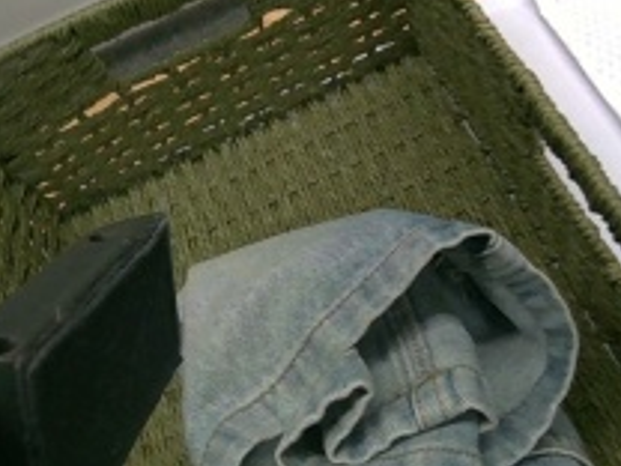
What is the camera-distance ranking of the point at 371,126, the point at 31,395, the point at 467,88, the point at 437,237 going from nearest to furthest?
the point at 31,395 < the point at 437,237 < the point at 467,88 < the point at 371,126

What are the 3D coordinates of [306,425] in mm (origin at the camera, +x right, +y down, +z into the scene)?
(-1, 60, 205)

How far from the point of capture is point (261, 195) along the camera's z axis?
14.86 inches

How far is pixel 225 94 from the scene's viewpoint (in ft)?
1.250

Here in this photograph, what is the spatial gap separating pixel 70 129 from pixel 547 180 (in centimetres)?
25.3

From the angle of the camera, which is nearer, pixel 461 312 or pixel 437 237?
pixel 437 237

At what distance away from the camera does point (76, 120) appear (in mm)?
364

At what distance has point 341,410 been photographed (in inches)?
8.34

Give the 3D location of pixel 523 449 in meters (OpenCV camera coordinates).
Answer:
(0.074, 0.075, 0.220)

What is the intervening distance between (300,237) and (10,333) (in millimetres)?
189

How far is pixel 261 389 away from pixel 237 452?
22mm

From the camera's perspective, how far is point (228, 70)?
0.370m

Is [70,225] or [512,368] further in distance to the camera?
[70,225]

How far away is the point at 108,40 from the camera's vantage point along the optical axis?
1.076ft

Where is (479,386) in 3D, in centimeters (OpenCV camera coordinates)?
(5.5, 5.0, 20.9)

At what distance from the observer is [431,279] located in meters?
0.256

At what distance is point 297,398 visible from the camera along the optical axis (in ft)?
0.718

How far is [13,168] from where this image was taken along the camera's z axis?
37.0 centimetres

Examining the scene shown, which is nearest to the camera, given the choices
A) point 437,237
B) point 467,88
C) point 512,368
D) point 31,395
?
point 31,395

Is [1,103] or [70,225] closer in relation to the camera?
[1,103]

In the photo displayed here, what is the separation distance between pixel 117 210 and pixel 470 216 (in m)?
0.209

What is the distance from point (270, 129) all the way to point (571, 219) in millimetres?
206

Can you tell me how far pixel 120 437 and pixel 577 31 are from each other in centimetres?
36.5
